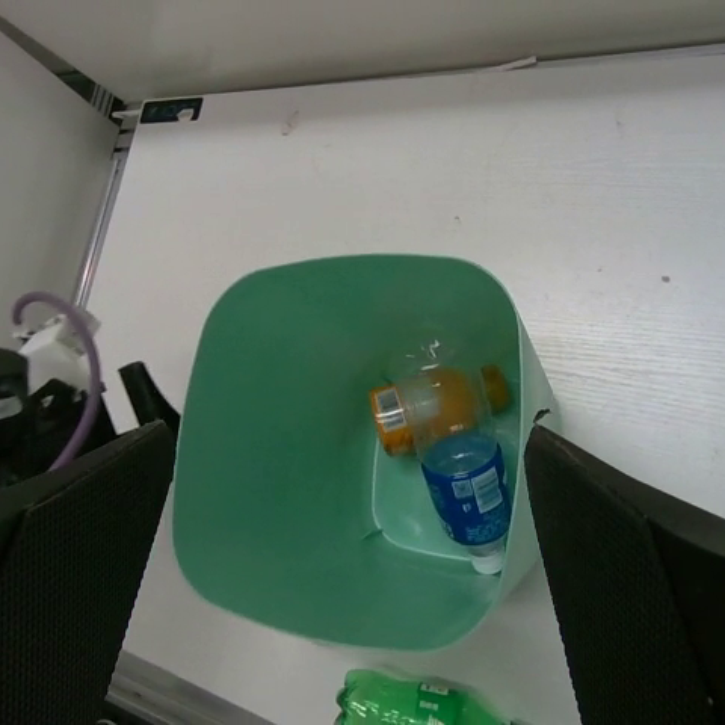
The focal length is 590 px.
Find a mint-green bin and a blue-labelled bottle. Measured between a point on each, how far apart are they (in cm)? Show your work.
Mint-green bin: pixel (308, 535), depth ≈ 46.0 cm
Blue-labelled bottle: pixel (456, 446), depth ≈ 46.0 cm
Difference across the image ≈ 13.4 cm
Depth difference = 46.0 - 46.0 = 0.0 cm
Distance = sqrt(difference across the image^2 + depth difference^2) = sqrt(13.4^2 + 0.0^2) = 13.4 cm
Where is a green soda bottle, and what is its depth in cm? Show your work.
Position in the image: (373, 698)
Edges: (337, 697), (478, 697)
Span in pixels = 478 - 337 = 141 px
True span ≈ 11.7 cm
Depth = focal length * true span / span in pixels = 590 * 11.7 / 141 = 49.0 cm
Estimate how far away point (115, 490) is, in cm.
11.8
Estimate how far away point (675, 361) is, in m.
0.493
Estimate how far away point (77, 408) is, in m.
0.428
